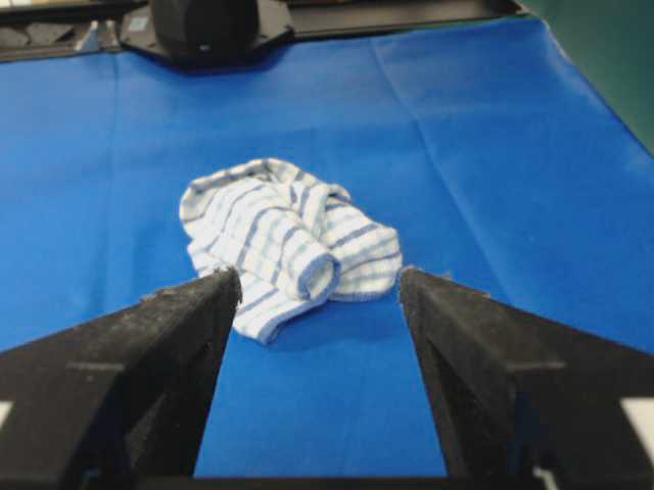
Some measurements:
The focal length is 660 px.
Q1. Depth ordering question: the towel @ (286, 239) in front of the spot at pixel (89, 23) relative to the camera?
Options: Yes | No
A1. Yes

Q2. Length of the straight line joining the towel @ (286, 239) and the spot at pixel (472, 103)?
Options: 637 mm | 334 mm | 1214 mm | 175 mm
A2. 334 mm

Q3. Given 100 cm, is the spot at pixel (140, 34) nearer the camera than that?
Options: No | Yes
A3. Yes

